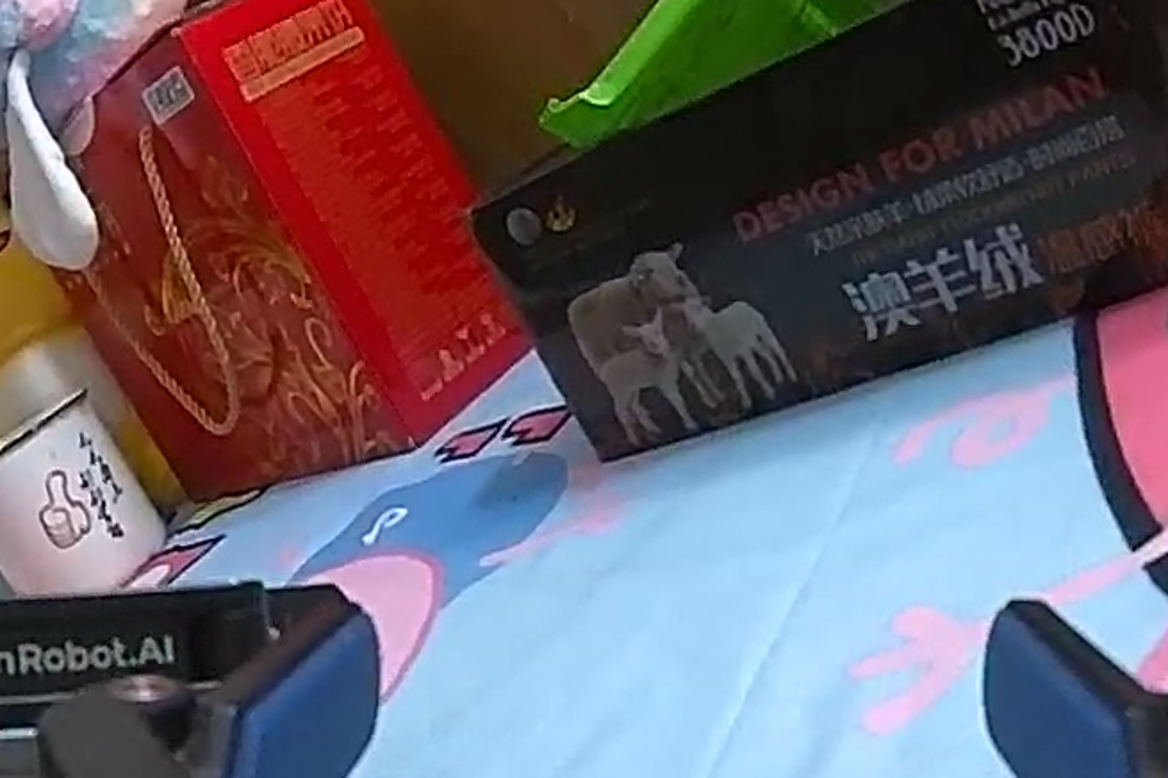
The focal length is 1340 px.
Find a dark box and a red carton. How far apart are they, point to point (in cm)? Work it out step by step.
Dark box: at (1029, 143), depth ≈ 28.3 cm
Red carton: at (286, 297), depth ≈ 51.2 cm
Gap across the image ≈ 23.6 cm
Depth gap = 51.2 - 28.3 = 22.9 cm
Distance = √(gap across the image² + depth gap²) = √(23.6² + 22.9²) = 32.9 cm
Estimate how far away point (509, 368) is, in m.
0.553
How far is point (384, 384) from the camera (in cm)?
51.0
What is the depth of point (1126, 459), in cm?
22.4
